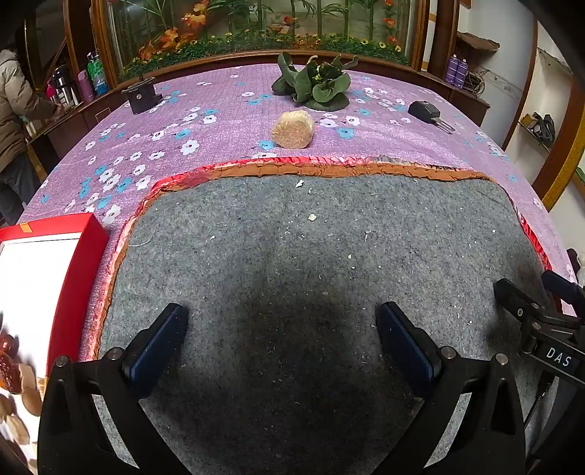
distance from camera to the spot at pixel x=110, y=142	25.4 cm
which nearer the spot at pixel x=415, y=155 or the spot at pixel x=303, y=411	The spot at pixel x=303, y=411
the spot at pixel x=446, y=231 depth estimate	14.4 cm
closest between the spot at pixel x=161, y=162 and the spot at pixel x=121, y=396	The spot at pixel x=121, y=396
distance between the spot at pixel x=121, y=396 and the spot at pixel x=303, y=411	7.2 cm
